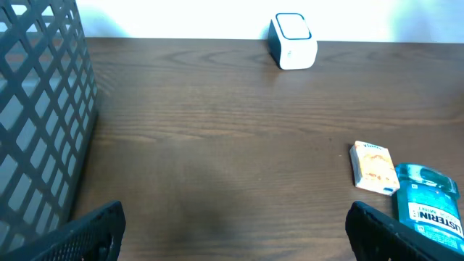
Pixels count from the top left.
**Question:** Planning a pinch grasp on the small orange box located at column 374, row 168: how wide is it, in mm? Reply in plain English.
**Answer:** The width of the small orange box located at column 374, row 168 is 58 millimetres.

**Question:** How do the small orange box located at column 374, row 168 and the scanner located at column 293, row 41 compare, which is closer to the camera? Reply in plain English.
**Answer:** Of the small orange box located at column 374, row 168 and the scanner located at column 293, row 41, the lower depth value goes to the small orange box.

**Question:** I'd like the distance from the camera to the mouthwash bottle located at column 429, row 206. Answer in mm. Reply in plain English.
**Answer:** The camera is separated from the mouthwash bottle located at column 429, row 206 by 288 millimetres.

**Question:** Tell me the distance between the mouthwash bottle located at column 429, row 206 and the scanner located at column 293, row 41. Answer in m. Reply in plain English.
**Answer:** A string stretched from the mouthwash bottle located at column 429, row 206 to the scanner located at column 293, row 41 would measure 0.368 metres.

